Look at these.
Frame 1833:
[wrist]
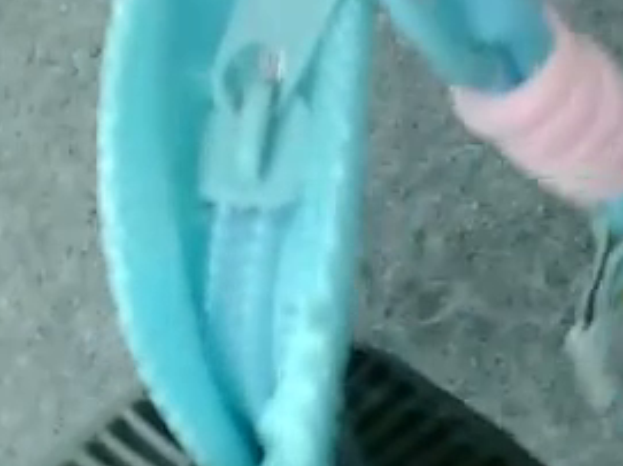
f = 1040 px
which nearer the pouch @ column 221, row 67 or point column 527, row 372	The pouch @ column 221, row 67.
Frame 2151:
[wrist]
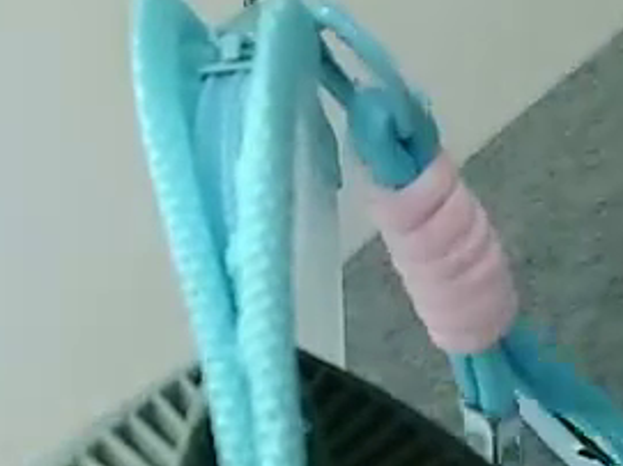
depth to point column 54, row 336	57.8 centimetres.
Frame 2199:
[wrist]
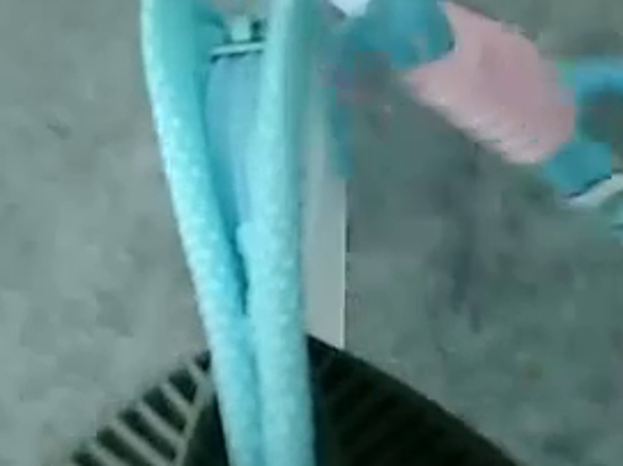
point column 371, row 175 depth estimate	24.7 centimetres.
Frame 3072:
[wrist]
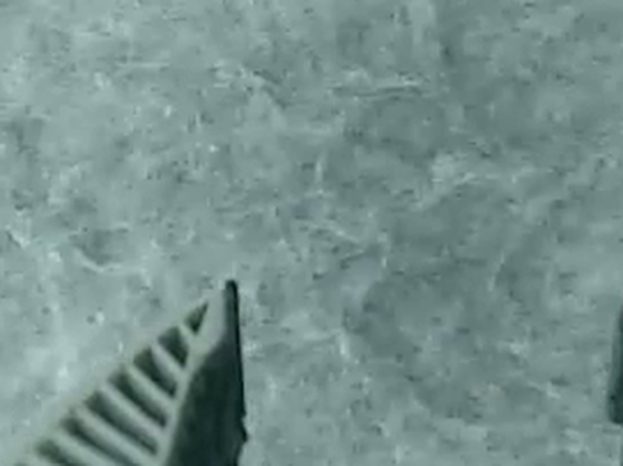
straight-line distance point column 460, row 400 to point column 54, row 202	8.6 centimetres.
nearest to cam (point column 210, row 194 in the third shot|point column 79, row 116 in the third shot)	Point column 210, row 194 in the third shot.
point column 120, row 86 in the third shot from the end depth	57.4 centimetres.
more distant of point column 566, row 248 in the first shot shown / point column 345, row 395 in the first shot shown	Point column 566, row 248 in the first shot shown.
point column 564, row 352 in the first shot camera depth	24.8 centimetres.
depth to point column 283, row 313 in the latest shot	19.6 centimetres.
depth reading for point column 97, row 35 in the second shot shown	56.2 centimetres.
